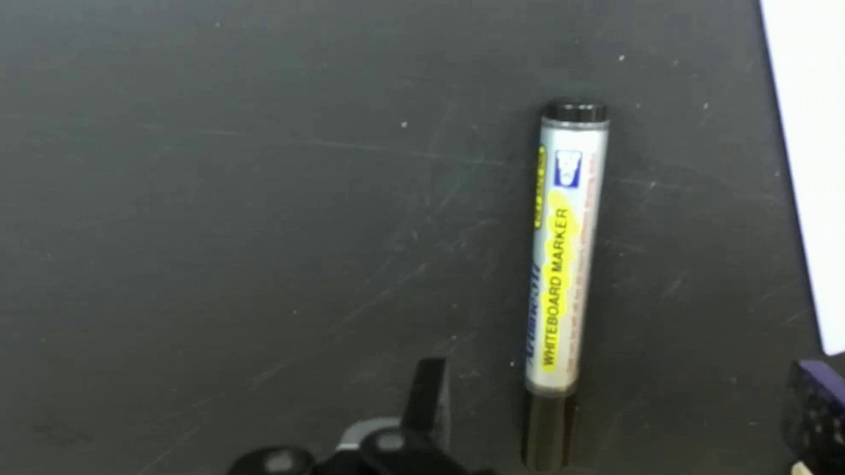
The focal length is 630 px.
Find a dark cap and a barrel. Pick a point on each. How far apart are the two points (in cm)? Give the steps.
Dark cap: at (549, 432), depth ≈ 22.3 cm
Barrel: at (569, 252), depth ≈ 18.6 cm
Gap across the image ≈ 6.1 cm
Depth gap = 22.3 - 18.6 = 3.7 cm
Distance = √(gap across the image² + depth gap²) = √(6.1² + 3.7²) = 7.1 cm
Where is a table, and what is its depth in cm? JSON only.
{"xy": [208, 215], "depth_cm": 19.6}
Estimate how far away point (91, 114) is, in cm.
18.2
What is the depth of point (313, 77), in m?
0.18
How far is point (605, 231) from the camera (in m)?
0.20
